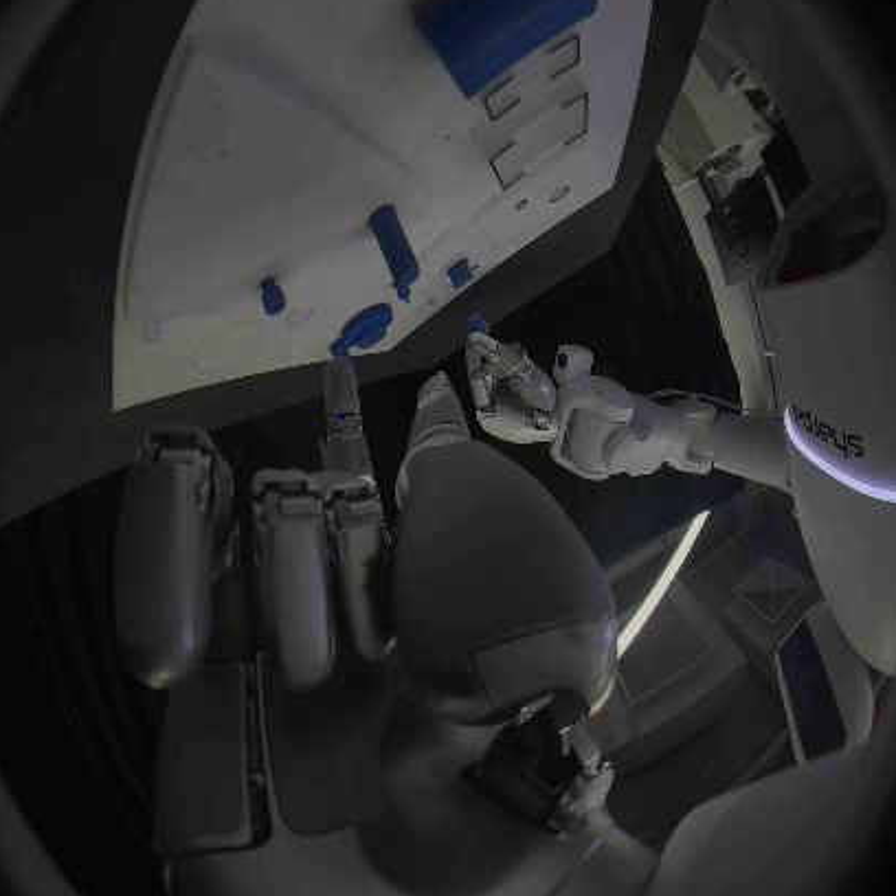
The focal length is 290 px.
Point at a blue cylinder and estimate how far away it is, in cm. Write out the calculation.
Pixel: (383, 222)
Opposite edges: (380, 209), (410, 285)
Size in pixels = sqrt((410 - 380)**2 + (285 - 209)**2) = 82 px
Physical size ~ 4.0 cm
Distance = focal length * physical size / size in pixels = 290 * 4.0 / 82 = 14.1 cm
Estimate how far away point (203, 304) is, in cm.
12.8
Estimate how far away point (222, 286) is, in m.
0.13
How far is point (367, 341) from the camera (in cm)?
31.8
